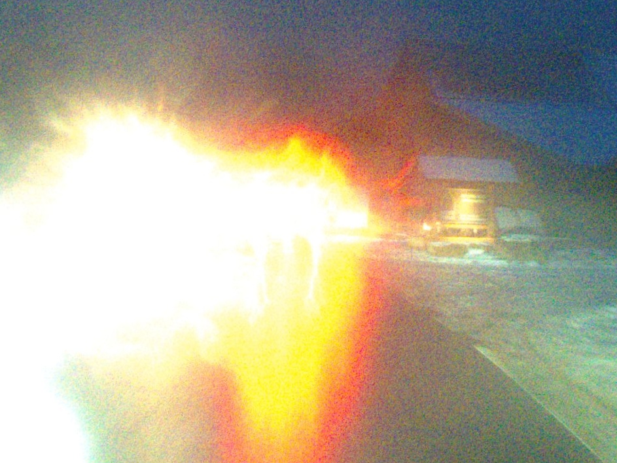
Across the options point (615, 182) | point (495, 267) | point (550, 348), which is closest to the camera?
point (550, 348)

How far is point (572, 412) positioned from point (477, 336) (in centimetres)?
443

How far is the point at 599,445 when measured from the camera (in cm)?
672

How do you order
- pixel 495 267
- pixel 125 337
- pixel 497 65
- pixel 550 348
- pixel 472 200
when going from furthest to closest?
pixel 497 65 → pixel 472 200 → pixel 495 267 → pixel 125 337 → pixel 550 348

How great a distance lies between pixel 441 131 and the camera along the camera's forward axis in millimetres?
46816

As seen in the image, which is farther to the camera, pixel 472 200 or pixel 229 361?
pixel 472 200

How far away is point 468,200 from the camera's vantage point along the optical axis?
32.0 metres

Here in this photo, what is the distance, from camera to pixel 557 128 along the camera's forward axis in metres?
40.4

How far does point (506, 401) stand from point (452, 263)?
18.2 metres

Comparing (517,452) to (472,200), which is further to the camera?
(472,200)

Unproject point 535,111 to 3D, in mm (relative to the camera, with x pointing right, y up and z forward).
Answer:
(9617, 4855, 44130)

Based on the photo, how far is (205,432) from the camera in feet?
23.8

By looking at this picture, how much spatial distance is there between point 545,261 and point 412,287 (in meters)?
8.07

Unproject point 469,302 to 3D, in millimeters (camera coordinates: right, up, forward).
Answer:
(2399, -1008, 15638)

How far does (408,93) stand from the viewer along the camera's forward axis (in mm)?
51270

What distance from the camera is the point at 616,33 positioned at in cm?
816

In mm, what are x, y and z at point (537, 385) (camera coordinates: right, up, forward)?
(1893, -1212, 8673)

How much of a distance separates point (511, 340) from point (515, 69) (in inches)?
1546

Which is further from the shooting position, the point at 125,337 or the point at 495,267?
the point at 495,267

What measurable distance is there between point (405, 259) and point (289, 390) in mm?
18716

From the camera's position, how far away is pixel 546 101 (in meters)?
46.5

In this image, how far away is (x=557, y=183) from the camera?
118 ft

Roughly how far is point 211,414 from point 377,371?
238 cm
